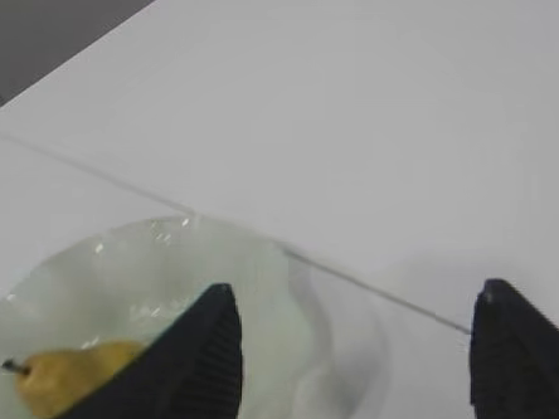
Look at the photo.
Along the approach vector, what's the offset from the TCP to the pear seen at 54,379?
About 16.2 cm, forward only.
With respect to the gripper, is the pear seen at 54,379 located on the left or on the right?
My answer: left.
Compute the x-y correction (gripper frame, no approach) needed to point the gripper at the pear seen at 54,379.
Shift 15.7 cm left and 16.7 cm down.
